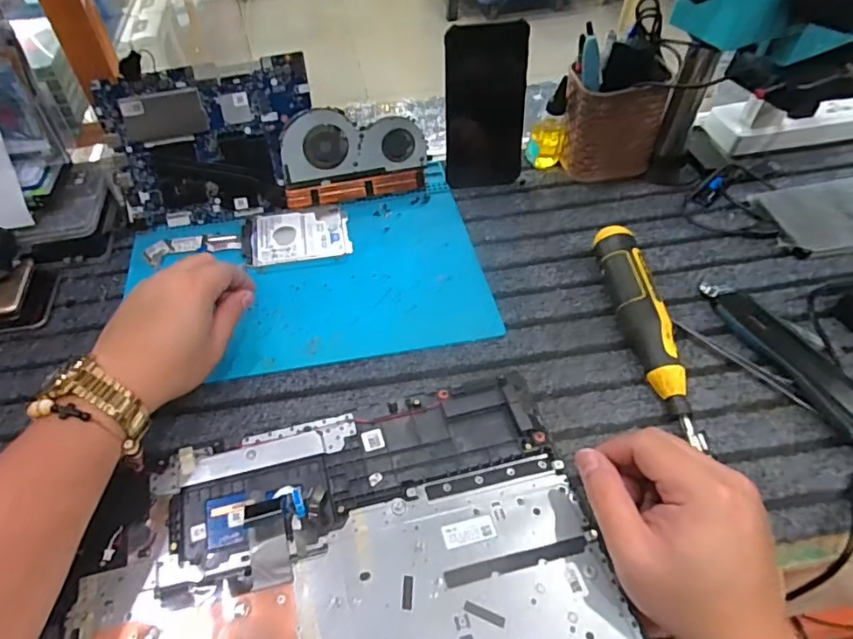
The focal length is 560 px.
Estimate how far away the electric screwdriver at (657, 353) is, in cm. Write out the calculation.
Edge pixels: (603, 227), (701, 451)
Actual size across the view ≈ 20.1 cm
Apparent size = √((701 - 603)² + (451 - 227)²) = 244 px
Depth = focal length × actual size / apparent size = 560 × 20.1 / 244 = 46.1 cm
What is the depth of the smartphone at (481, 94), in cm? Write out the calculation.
Edge pixels: (486, 22), (488, 186)
Actual size across the view ≈ 17.0 cm
Apparent size = √((488 - 486)² + (186 - 22)²) = 164 px
Depth = focal length × actual size / apparent size = 560 × 17.0 / 164 = 58.0 cm
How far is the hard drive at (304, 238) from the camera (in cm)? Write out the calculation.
Edge pixels: (242, 244), (348, 230)
Actual size across the view ≈ 11.0 cm
Apparent size = √((348 - 242)² + (244 - 230)²) = 107 px
Depth = focal length × actual size / apparent size = 560 × 11.0 / 107 = 57.6 cm
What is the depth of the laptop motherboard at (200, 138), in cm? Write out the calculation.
Edge pixels: (92, 106), (311, 106)
Actual size across the view ≈ 22.4 cm
Apparent size = 311 - 92 = 219 px
Depth = focal length × actual size / apparent size = 560 × 22.4 / 219 = 57.3 cm
